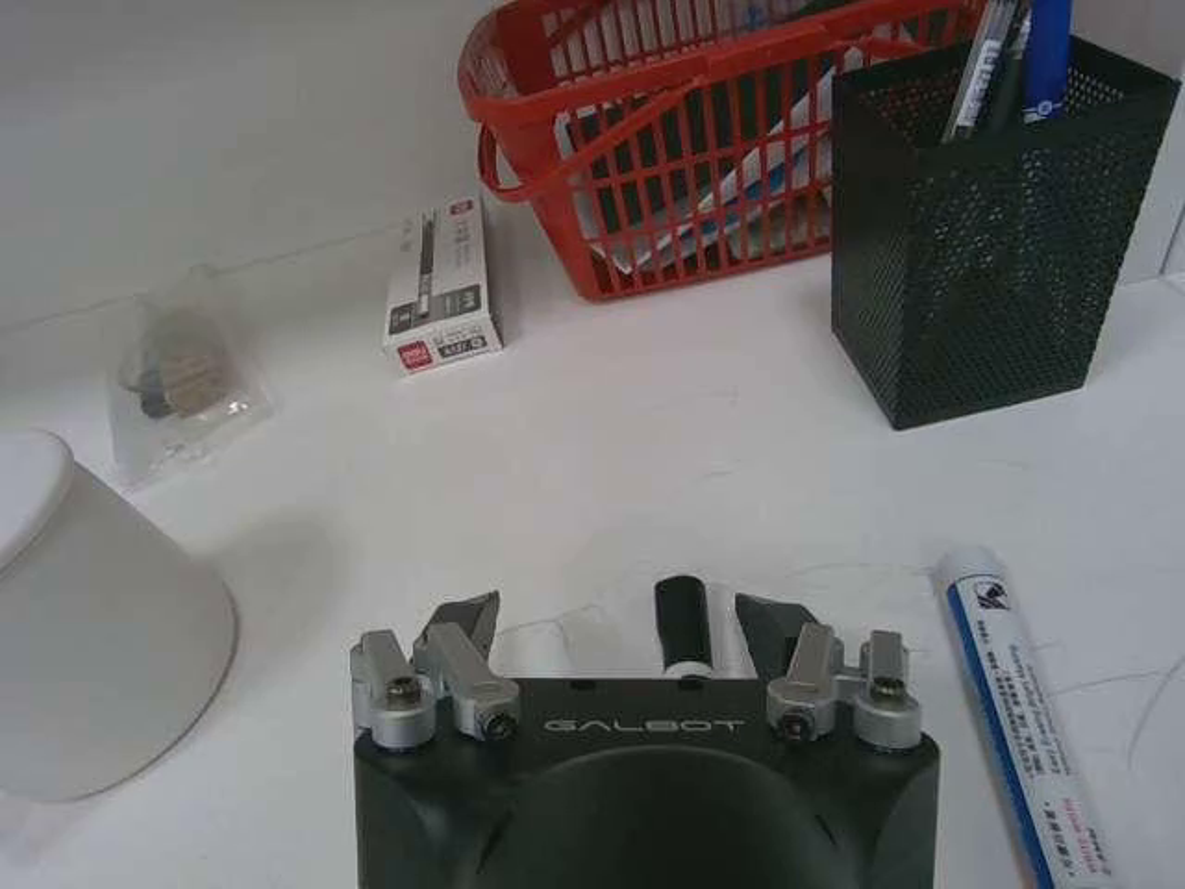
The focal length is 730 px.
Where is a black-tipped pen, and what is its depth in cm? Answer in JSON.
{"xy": [680, 621], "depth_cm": 22.2}
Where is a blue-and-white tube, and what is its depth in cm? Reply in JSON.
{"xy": [1011, 684], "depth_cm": 18.6}
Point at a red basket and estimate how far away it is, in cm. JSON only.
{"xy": [687, 130], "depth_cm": 30.4}
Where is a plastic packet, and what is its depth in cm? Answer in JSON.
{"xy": [176, 373], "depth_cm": 40.7}
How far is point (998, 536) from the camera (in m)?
0.232
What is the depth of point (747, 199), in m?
0.340
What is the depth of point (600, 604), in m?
0.251
